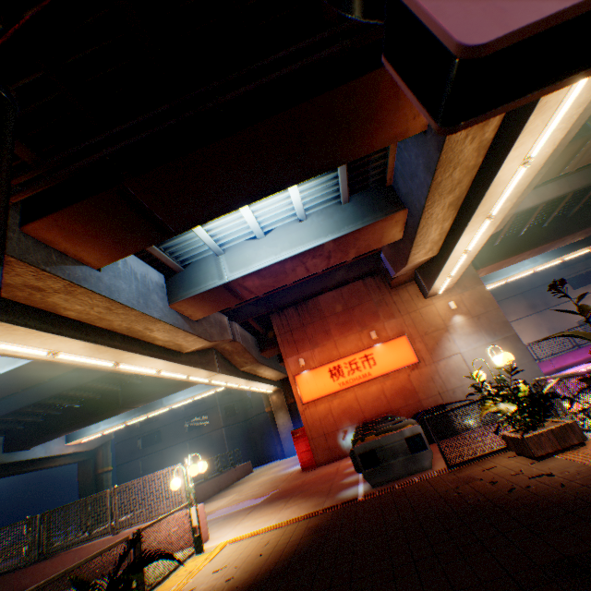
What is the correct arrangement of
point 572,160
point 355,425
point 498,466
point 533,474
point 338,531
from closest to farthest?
point 533,474
point 338,531
point 498,466
point 572,160
point 355,425

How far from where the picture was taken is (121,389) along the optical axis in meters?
22.9

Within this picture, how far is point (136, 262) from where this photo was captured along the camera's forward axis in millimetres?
10352

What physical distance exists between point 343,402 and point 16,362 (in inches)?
585

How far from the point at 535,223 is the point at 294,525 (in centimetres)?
2374

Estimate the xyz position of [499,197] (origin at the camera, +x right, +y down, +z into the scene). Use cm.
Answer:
(621, -300, 901)

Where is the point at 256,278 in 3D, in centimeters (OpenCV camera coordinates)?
(-156, -68, 1173)

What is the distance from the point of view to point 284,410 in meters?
29.3

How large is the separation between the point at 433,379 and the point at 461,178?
10732 millimetres

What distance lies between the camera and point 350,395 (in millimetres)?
16109

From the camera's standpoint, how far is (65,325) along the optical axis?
8328 millimetres

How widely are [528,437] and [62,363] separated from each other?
14266mm

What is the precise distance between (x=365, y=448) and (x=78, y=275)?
8.91 metres

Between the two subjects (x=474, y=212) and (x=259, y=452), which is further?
(x=259, y=452)

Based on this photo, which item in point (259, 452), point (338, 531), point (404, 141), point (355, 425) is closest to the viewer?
point (338, 531)

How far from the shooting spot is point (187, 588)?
555 centimetres

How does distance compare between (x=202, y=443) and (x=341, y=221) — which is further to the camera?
(x=202, y=443)

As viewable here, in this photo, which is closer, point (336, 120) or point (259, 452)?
point (336, 120)

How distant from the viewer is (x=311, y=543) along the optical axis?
5.60 metres

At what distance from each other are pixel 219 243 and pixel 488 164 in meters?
9.03

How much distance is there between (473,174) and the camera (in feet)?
28.5

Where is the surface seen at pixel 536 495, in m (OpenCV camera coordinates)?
(3.58, 2.97, 4.39)

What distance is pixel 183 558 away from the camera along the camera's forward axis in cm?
738
